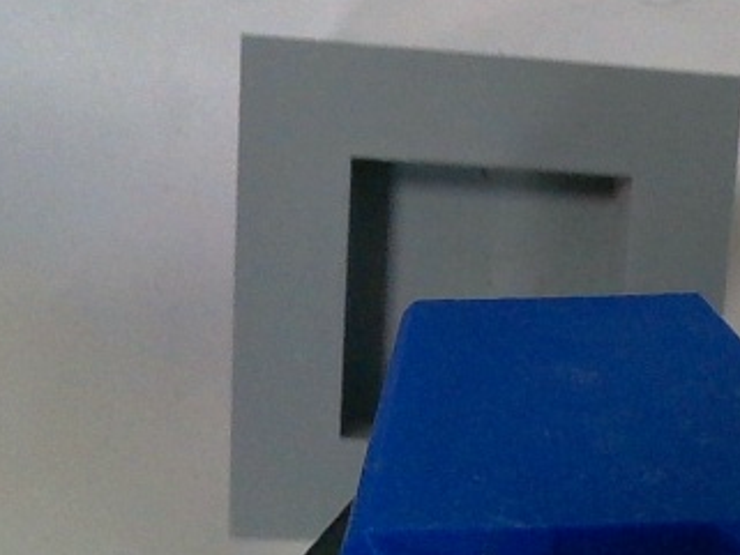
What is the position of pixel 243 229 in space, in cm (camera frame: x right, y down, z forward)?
(-2.1, -0.8, 16.1)

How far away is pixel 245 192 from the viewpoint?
161mm

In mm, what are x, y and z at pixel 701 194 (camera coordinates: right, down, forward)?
(59, -15, 159)

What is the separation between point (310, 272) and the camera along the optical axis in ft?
0.529

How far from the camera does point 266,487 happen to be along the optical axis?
164 mm

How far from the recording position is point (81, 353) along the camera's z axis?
0.245 meters

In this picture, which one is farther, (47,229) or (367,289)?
(47,229)

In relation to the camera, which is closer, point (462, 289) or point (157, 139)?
point (462, 289)

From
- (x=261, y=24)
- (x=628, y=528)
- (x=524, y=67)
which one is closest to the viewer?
(x=628, y=528)

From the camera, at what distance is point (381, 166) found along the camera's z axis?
0.557ft

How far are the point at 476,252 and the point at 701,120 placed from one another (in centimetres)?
4.8

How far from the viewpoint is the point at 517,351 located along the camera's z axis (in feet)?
0.335

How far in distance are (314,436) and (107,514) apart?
0.108 metres

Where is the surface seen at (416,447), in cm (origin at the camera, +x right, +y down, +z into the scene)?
(0.4, 1.5, 8.0)

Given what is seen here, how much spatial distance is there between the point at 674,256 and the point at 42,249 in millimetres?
160

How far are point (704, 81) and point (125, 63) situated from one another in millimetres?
147

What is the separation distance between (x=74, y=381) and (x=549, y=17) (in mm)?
155

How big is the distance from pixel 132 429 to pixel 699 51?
7.07 inches

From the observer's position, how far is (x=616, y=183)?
167 mm

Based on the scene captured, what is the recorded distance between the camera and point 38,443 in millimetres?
247

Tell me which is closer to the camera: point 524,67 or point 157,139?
point 524,67

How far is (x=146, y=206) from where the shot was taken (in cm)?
24.3

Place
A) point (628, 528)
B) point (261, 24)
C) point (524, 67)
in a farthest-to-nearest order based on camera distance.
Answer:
1. point (261, 24)
2. point (524, 67)
3. point (628, 528)
